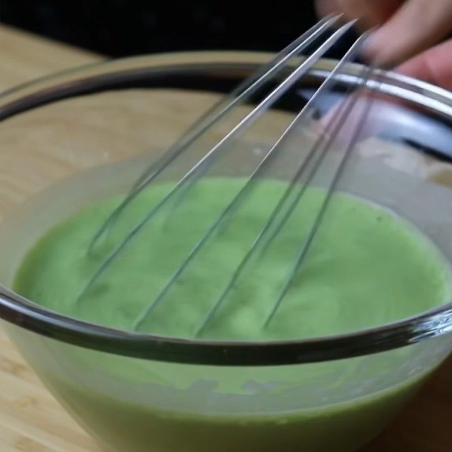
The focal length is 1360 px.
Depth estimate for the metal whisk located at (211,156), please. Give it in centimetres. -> I'd say 49 centimetres.
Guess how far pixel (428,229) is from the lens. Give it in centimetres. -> About 49 centimetres from the camera.
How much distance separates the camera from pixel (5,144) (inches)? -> 19 inches, roughly.
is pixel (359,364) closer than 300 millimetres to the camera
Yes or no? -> No.
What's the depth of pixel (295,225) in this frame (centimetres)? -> About 48 centimetres.
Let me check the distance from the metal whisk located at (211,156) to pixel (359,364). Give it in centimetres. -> It's about 14 centimetres.
